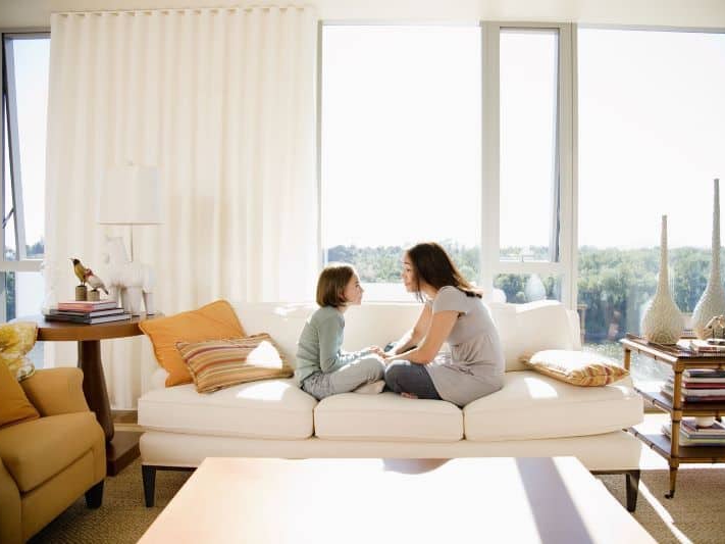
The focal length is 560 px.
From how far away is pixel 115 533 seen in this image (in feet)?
7.42

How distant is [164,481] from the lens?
2.79 meters

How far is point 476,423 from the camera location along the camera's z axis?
95.5 inches

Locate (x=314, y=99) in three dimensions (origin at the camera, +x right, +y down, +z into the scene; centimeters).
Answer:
(-33, -119, 389)

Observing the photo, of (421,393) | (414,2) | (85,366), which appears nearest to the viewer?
(421,393)

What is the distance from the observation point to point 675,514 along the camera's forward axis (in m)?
2.36

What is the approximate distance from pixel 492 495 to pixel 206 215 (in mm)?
2898

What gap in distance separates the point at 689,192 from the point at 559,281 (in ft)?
3.76

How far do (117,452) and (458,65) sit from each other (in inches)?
130

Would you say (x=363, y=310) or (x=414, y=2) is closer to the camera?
(x=363, y=310)

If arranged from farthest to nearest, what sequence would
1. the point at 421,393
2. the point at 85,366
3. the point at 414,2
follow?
the point at 414,2, the point at 85,366, the point at 421,393

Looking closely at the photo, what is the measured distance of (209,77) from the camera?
3.89 metres

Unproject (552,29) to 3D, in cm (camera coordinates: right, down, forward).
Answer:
(135, -172, 395)

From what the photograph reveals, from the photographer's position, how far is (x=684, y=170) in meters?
3.99

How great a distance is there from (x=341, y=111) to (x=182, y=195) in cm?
127

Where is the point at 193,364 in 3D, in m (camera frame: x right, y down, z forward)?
(-0.79, 0.43, 2.64)

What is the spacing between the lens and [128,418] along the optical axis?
12.4 ft

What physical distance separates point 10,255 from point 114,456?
2.14 metres

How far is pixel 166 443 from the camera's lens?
2532 millimetres

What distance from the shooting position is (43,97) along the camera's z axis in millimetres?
4205

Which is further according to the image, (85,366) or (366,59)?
(366,59)

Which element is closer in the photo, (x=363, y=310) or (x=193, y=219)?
(x=363, y=310)

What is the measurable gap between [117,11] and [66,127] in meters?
0.87
